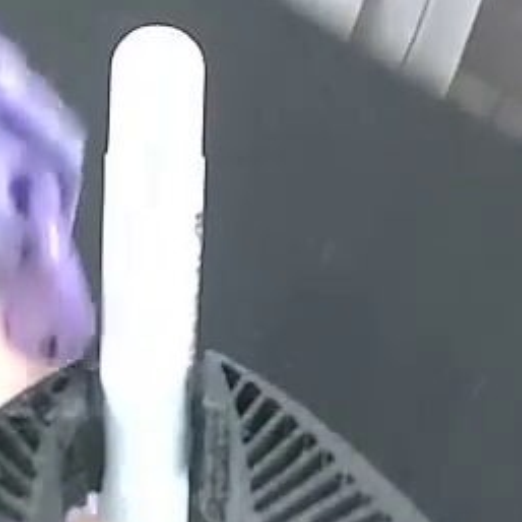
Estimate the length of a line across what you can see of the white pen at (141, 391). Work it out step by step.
Actual size ≈ 1.2 cm
Edge pixels: (104, 391), (187, 393)
Apparent size = sqrt((187 - 104)^2 + (393 - 391)^2) = 83 px
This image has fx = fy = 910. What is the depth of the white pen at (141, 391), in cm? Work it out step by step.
Distance from the camera = focal length * actual size / apparent size = 910 * 1.2 / 83 = 13.2 cm
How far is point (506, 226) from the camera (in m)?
0.346
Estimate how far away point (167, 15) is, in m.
0.352
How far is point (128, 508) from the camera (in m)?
0.135
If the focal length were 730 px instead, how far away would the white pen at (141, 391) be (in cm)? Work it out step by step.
Distance from the camera = focal length * actual size / apparent size = 730 * 1.2 / 83 = 10.6 cm
